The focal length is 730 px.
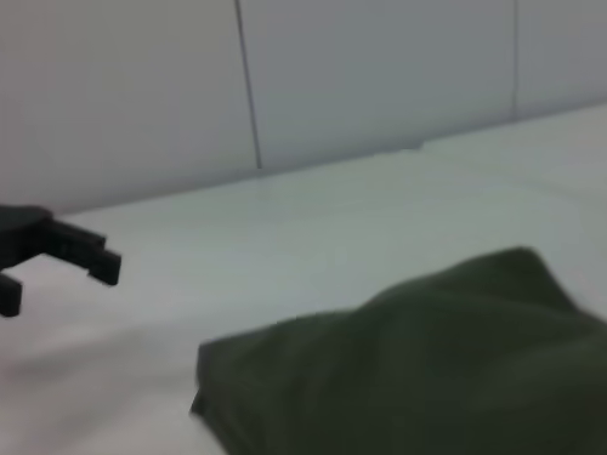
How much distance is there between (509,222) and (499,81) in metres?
0.453

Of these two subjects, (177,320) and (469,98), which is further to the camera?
(469,98)

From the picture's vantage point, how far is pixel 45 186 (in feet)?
2.793

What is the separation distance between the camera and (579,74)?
1093 millimetres

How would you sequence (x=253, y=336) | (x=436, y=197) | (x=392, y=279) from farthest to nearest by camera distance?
(x=436, y=197)
(x=392, y=279)
(x=253, y=336)

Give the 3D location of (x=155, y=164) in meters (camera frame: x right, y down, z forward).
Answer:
(-0.176, -0.076, 0.893)

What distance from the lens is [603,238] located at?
593 mm

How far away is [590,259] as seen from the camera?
21.85 inches

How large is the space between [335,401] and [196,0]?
594mm

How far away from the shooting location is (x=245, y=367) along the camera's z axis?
45.2cm

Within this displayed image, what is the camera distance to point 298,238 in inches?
26.89

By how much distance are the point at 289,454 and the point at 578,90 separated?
2.985 feet

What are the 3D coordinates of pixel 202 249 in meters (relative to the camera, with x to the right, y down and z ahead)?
(-0.093, 0.020, 0.680)

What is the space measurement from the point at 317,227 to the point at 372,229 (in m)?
0.055

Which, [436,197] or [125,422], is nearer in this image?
[125,422]

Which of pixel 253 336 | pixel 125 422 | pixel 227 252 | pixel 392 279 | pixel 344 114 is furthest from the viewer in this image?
pixel 344 114

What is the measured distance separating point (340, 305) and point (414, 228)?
6.79 inches

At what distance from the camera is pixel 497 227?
0.642 metres

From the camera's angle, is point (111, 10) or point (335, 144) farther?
point (335, 144)

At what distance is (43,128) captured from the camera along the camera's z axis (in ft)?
2.736

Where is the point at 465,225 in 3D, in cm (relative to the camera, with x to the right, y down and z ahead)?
(14.7, -0.2, 66.1)

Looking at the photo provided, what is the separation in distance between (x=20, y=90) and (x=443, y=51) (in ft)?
1.755

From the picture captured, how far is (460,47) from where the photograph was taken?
1.005 m
